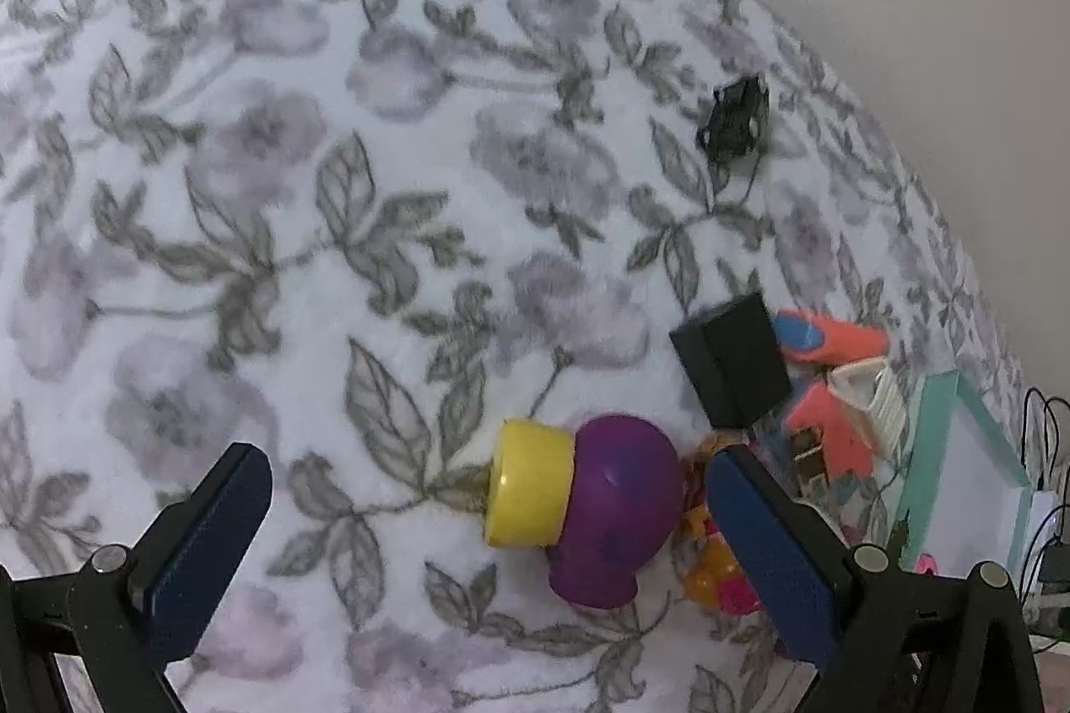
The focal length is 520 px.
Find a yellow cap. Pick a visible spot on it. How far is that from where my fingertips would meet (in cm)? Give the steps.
Where the fingertips would meet: at (484, 436), depth ≈ 13.1 cm
Yellow cap: at (529, 480), depth ≈ 14.9 cm
Ahead = object depth − fingertip depth = 14.9 − 13.1 = 1.8 cm
Right of the fingertips ≈ 1.3 cm
Down from the fingertips ≈ 1.9 cm
Straight-line distance = √(ahead² + right² + down²) = √(1.8² + 1.3² + 1.9²) = 2.9 cm
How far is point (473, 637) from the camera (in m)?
0.168
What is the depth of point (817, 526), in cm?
7.1
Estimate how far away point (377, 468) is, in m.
0.179
